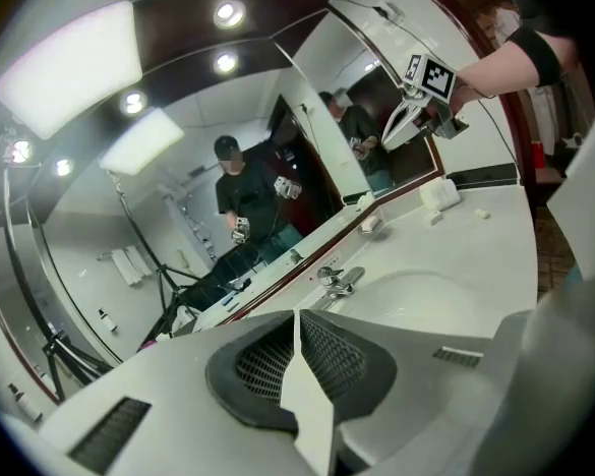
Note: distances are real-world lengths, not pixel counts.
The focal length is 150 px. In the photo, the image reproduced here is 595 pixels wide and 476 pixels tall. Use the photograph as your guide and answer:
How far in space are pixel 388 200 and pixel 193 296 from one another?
7.114ft

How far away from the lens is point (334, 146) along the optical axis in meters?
1.015

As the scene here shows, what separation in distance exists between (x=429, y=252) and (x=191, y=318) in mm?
1809

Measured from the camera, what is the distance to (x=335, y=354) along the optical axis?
0.067 m

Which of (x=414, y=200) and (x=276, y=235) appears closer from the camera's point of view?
(x=414, y=200)

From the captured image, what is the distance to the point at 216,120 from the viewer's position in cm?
114.3

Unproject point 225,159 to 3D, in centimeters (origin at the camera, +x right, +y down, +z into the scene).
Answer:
(-50.1, -54.5, 92.8)

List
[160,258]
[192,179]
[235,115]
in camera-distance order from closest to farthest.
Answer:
[235,115] → [160,258] → [192,179]

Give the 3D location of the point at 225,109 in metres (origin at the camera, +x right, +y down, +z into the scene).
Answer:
(-0.666, -1.184, 1.068)

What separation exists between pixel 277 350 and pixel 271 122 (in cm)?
190.5

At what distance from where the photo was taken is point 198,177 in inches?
79.79

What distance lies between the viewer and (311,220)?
6.769 feet

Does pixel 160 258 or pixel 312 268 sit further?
pixel 160 258

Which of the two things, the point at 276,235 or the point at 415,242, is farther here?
the point at 276,235

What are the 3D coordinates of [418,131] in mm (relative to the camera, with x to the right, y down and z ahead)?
(223, -193, 201)

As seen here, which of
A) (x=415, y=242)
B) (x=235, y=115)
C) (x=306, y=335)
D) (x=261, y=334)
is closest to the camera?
(x=261, y=334)

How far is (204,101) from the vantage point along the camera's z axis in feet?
2.727

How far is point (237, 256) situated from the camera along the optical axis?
2.518 m

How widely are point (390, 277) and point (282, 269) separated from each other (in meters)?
0.676

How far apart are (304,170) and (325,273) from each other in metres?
1.666

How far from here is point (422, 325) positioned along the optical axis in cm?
33.4

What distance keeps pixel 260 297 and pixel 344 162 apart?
1.050 m

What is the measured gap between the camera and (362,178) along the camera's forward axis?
100.2 centimetres
